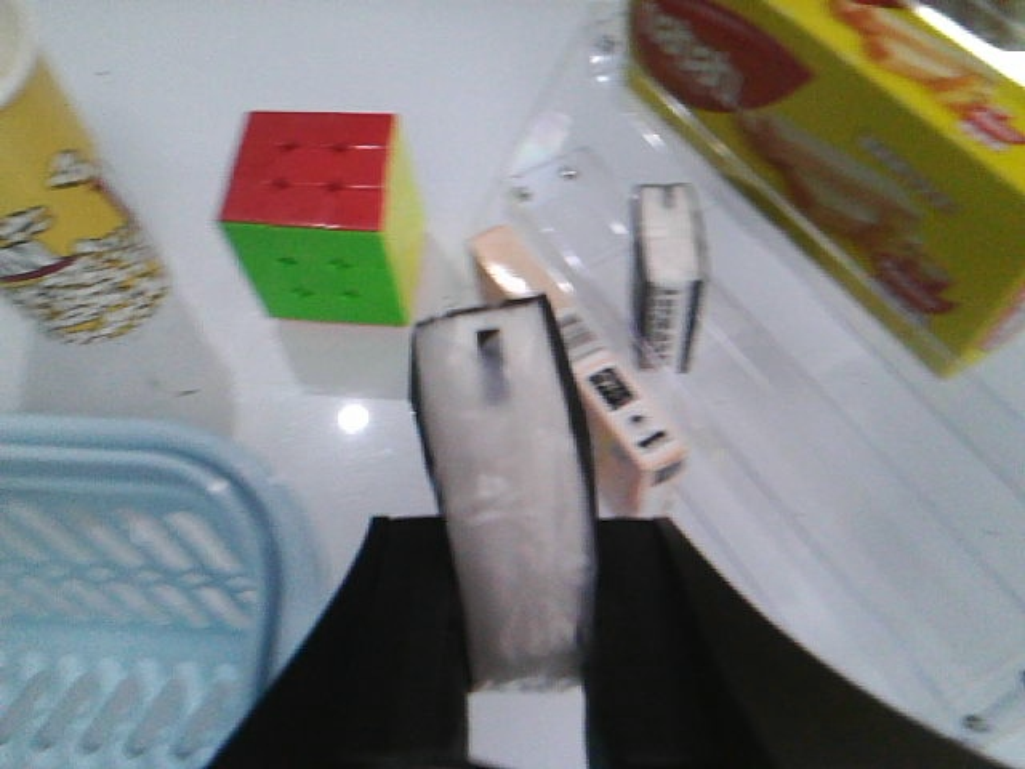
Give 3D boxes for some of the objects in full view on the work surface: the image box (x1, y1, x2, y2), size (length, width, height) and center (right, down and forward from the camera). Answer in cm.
1. Rubik's cube: [219, 112, 424, 325]; [9.3, 8.4, 9.3]; [-10.4, -9.3, 46.5] cm

